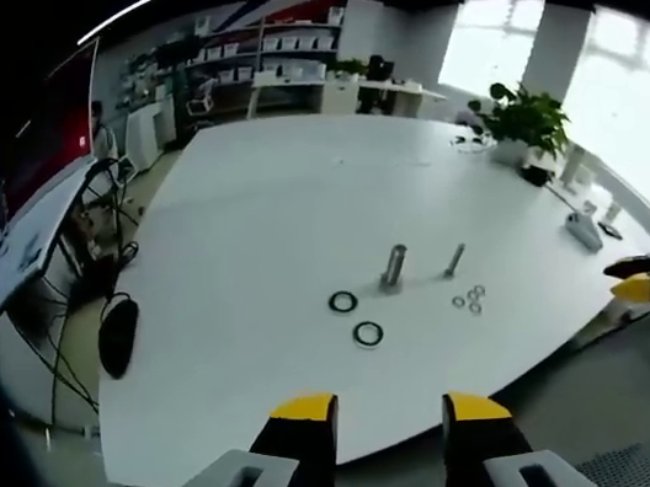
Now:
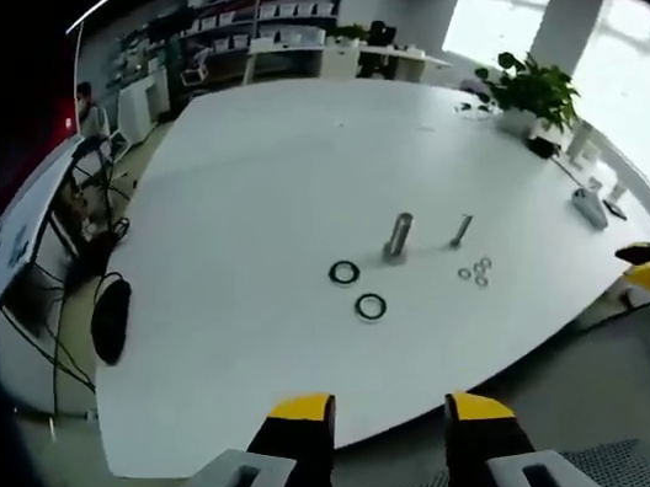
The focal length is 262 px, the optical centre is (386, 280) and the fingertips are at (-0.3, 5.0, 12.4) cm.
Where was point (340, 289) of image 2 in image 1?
[339, 317]
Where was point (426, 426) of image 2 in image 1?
[424, 444]
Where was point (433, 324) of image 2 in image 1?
[428, 349]
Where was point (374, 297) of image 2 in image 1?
[371, 325]
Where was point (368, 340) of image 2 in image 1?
[365, 364]
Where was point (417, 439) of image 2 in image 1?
[415, 457]
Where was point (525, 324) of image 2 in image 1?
[519, 346]
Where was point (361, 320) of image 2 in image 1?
[358, 346]
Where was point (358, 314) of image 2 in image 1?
[356, 340]
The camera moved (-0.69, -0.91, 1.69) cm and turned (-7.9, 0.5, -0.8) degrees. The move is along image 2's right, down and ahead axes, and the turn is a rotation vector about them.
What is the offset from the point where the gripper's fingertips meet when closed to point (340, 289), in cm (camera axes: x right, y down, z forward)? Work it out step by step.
Same point in image 1: (339, 317)
Lens distortion: small
Corrected for the turn = (339, 317) rotated by (7.9, -0.5, 0.8) degrees = (337, 280)
Parallax in y = 280 - 289 = -9 px, too small to triangulate
Estimated depth ≈ 29.2 cm
Right of the camera = (x - centre x) × depth / focal length = (340 - 386) × 29.2 / 262 = -5.1 cm
Down from the camera = (y - centre y) × depth / focal length = (289 - 280) × 29.2 / 262 = 1.0 cm
From the fingertips = (right, down, depth) - fingertips = (-5.1, 1.0, 29.2) - (-0.3, 5.0, 12.4) = (-4.8, -4.0, 16.8) cm
Between the fingers? no
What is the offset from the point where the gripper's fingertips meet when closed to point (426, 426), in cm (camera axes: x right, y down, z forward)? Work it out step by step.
Same point in image 1: (424, 444)
Lens distortion: too large to triangulate
Estimated depth ≈ 23.0 cm
Right of the camera ≈ 4.0 cm
Down from the camera ≈ 14.6 cm
From the fingertips = (right, down, depth) - fingertips = (4.0, 14.6, 23.0) - (-0.3, 5.0, 12.4) = (4.3, 9.6, 10.6) cm
Between the fingers? no
